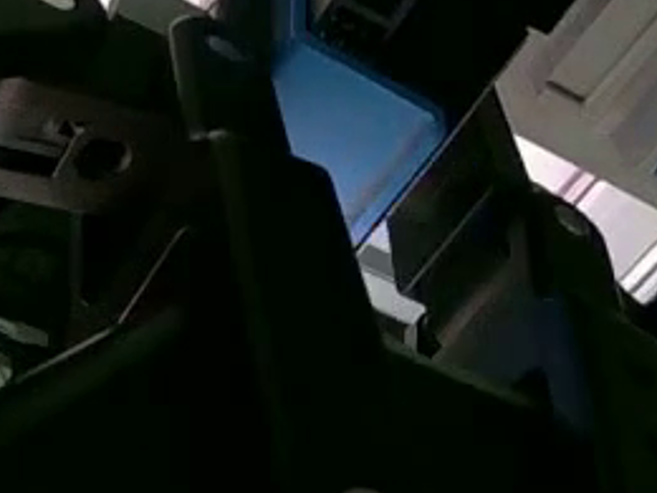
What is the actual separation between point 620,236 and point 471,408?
25.3cm

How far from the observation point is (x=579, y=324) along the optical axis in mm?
101

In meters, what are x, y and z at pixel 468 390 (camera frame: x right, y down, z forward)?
(0.012, 0.012, 0.092)

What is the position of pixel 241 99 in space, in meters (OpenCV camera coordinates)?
(-0.009, -0.016, 0.104)

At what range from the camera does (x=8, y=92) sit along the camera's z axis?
96 millimetres

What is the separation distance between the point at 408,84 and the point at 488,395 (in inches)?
1.89

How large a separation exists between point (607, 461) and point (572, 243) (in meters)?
0.04

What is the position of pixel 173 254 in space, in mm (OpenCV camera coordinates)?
(-14, 1, 92)

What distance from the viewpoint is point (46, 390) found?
0.07m

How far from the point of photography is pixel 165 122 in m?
0.10

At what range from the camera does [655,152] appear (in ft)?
0.90

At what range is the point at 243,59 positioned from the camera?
0.11 m

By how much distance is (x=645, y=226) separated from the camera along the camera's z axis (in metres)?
0.33

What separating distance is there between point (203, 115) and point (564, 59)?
0.636 feet

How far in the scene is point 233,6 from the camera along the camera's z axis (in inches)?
4.95

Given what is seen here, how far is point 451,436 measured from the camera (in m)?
0.09
